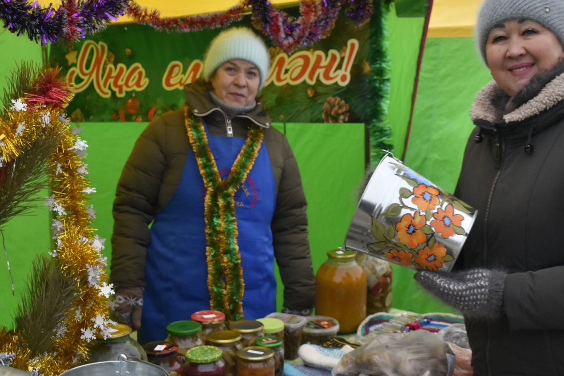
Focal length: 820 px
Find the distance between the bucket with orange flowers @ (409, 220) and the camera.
5.4 feet.
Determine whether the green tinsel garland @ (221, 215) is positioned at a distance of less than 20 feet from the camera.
Yes.
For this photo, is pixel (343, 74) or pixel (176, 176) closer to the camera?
Pixel (176, 176).
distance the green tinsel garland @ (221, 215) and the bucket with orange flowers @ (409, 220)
3.5 feet.
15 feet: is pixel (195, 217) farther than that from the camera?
No.
